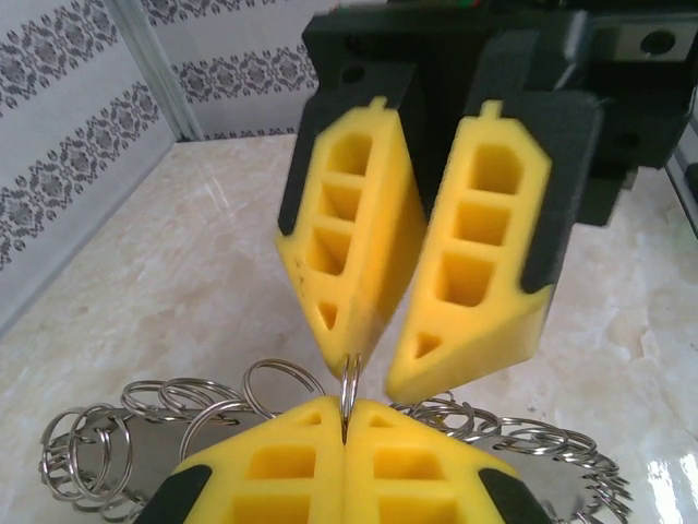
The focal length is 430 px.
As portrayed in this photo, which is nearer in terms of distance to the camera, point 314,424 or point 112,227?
point 314,424

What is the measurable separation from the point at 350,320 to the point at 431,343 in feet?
0.06

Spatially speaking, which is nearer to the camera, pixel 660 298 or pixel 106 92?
pixel 660 298

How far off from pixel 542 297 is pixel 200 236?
51.5 centimetres

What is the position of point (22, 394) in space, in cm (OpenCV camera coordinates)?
(-31.7, 12.8, 42.0)

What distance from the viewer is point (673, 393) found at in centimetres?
29.2

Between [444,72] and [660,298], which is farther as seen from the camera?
[660,298]

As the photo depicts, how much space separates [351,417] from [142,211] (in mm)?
623

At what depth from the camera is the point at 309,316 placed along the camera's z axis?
10.1 cm

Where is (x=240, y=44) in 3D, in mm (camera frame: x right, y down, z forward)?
(-163, -356, 685)

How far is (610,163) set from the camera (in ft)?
0.38

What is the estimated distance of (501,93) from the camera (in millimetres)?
89

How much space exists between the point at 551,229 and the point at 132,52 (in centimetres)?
81.3

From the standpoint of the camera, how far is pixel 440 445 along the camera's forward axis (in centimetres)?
7.1

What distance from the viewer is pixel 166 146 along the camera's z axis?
0.79 metres

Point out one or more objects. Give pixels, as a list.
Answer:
- thin silvery metal split ring (349, 377)

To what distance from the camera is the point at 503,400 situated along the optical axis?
0.32 metres

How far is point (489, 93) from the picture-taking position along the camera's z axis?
0.09m
